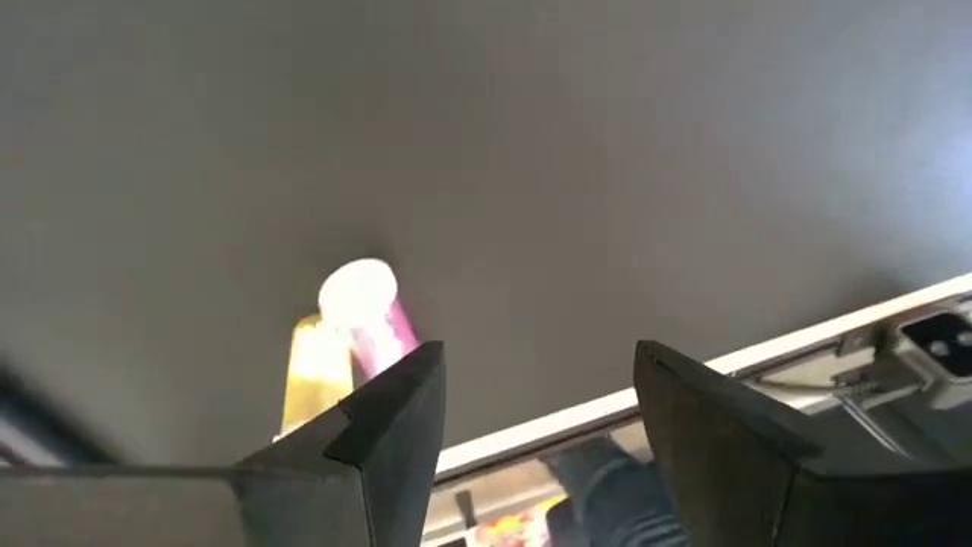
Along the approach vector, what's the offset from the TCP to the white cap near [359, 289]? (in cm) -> Something like 6.8 centimetres.
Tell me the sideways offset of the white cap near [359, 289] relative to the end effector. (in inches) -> Looks like 2.3 inches to the left.
